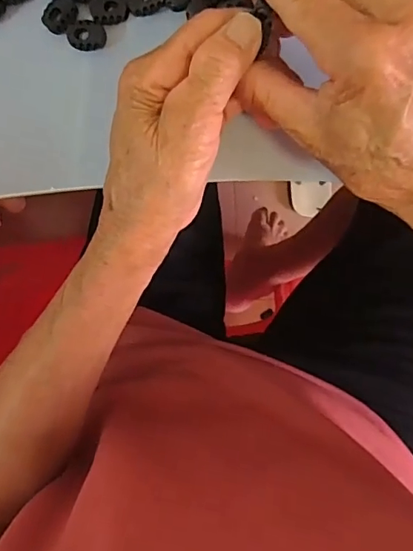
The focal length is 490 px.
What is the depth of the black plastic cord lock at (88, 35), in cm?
28.4
